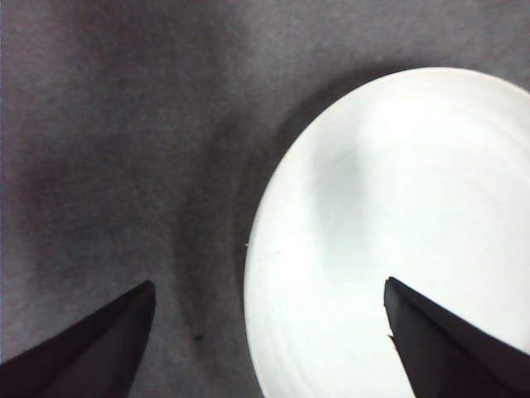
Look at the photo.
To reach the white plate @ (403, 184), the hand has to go right.
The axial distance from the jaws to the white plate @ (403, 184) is 0.08 m.
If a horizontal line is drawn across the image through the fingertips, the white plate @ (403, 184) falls above it.
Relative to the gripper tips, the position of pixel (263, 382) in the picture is lower.
